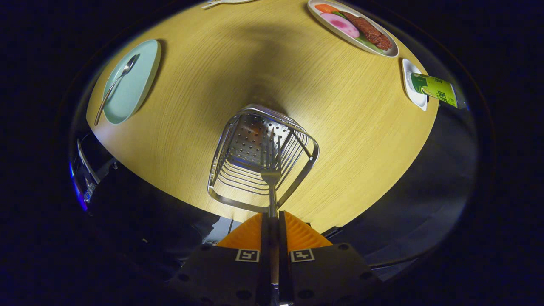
Q1. Which one is closer to the lens, the spot at (352, 171) or the spot at (237, 65), in this image? Answer in a sentence.
A1. Looking at the spot at (352, 171) and the spot at (237, 65), what sits nearer the lens is the spot at (237, 65).

Q2. Give me the direct distance from the spot at (190, 162) to the spot at (290, 207). Answer in a sentence.
A2. From the spot at (190, 162) to the spot at (290, 207) it is 9.1 in.

Q3. So how far away from us is the spot at (199, 65) in this picture? Answer in a sentence.
A3. The camera sees the spot at (199, 65) at a depth of 5.3 in.

Q4. How far apart are the spot at (199, 65) and the spot at (352, 171) in real space, point to point? Answer in a sentence.
A4. distance from the spot at (199, 65) to the spot at (352, 171) is roughly 13.6 in

Q5. how about the spot at (190, 162), is it farther than 19 in from the camera
Write 1 for yes and 0 for no.
A5. 0

Q6. For the spot at (321, 232) and the spot at (290, 207), how much farther from the camera is the first? Answer in a sentence.
A6. The spot at (321, 232) sits deeper in the scene than the spot at (290, 207), by 4.1 in.

Q7. How far is the spot at (277, 94) from where the picture was taken? Answer in a sentence.
A7. From the viewpoint of this photo, the spot at (277, 94) is 6.7 in away.

